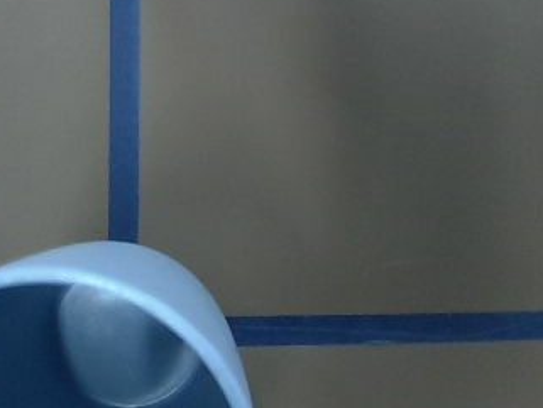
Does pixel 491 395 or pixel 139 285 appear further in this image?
pixel 491 395

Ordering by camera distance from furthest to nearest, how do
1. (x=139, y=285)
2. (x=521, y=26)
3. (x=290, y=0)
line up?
(x=521, y=26)
(x=290, y=0)
(x=139, y=285)

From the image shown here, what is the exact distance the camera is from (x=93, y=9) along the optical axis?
0.832ft

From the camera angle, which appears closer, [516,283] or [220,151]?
[220,151]

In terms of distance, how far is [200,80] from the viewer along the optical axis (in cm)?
26.1

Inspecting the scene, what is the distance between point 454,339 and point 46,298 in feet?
0.45

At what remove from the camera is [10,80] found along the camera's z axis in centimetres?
24.4

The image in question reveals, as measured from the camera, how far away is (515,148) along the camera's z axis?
0.29 m

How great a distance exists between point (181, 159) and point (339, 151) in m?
0.05

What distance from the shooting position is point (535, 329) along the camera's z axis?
28.6 centimetres

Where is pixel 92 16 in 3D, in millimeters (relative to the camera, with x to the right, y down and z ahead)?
(-59, -62, 253)

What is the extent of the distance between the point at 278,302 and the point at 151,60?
0.297 ft

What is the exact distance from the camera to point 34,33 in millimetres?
248

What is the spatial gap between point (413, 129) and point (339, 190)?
35 mm

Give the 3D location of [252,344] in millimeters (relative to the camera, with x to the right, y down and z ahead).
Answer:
(-6, 46, 258)

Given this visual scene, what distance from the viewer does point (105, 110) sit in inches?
9.91

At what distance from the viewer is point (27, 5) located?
0.25 m

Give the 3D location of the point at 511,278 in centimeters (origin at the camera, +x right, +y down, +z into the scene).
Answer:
(8.2, 2.6, 28.5)

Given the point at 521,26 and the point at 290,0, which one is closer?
the point at 290,0

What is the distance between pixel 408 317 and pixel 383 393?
0.088ft

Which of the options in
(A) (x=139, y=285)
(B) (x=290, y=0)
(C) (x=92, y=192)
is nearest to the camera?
(A) (x=139, y=285)

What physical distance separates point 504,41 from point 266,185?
0.10m

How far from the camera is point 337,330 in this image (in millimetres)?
266
